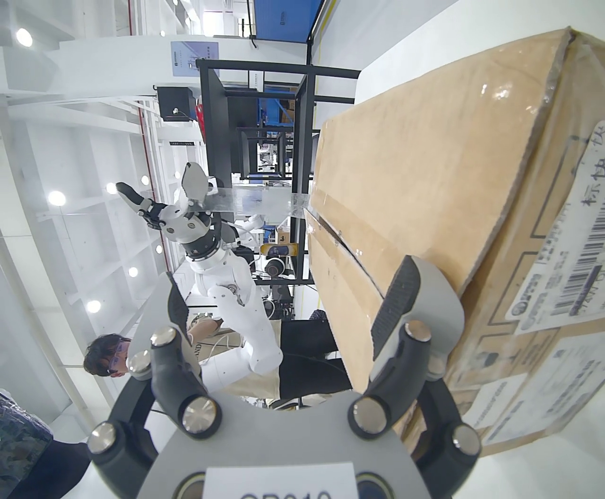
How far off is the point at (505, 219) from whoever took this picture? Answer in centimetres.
Roughly 7.3 cm.
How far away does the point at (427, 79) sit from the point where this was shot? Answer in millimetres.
Roughly 108 mm.
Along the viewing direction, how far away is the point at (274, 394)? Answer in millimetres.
Roughly 884 mm.
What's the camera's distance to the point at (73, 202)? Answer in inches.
Roughly 129.4 in.
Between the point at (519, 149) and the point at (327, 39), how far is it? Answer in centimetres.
Roughly 369.3 cm.
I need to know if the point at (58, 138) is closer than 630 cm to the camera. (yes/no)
Yes.
